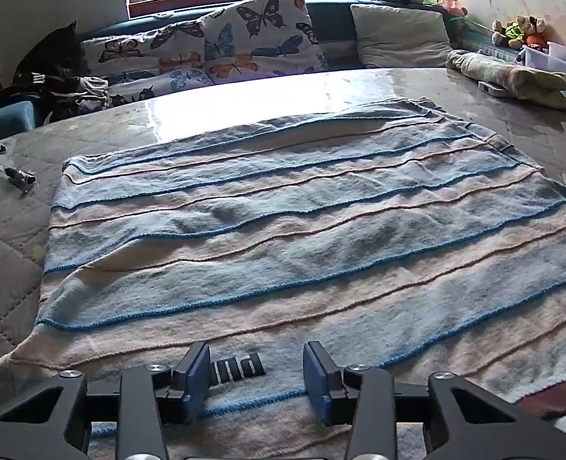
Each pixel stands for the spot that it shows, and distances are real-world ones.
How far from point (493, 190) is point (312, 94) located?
28.4 cm

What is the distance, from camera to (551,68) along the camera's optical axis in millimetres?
1402

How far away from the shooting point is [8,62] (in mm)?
1558

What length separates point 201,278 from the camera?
21.4 cm

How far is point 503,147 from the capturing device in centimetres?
33.0

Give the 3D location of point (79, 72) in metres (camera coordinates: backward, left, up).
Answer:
(-1.544, 0.934, 0.759)

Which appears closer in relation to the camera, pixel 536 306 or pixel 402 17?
pixel 536 306

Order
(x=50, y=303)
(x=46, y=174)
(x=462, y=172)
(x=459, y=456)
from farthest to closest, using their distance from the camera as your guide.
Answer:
(x=46, y=174) > (x=462, y=172) > (x=50, y=303) > (x=459, y=456)

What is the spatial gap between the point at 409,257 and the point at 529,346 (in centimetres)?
9.0

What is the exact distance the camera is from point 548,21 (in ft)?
5.013

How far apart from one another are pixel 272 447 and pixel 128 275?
13.2 cm

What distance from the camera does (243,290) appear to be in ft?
0.680

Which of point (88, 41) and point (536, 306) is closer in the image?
point (536, 306)

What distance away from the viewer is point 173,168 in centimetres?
32.9

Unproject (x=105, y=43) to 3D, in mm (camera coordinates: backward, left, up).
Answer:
(-1558, 815, 897)

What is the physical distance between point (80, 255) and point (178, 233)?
66mm

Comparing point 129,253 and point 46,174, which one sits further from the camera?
point 46,174

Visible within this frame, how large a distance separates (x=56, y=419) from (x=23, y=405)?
13 mm

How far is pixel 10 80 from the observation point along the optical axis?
5.277ft

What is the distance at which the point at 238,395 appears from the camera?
0.498 ft

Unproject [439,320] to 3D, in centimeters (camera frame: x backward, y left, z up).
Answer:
(-18.2, -7.9, -4.4)

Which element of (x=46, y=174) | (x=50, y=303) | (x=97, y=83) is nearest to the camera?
(x=50, y=303)

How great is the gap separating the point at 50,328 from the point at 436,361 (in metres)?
0.188
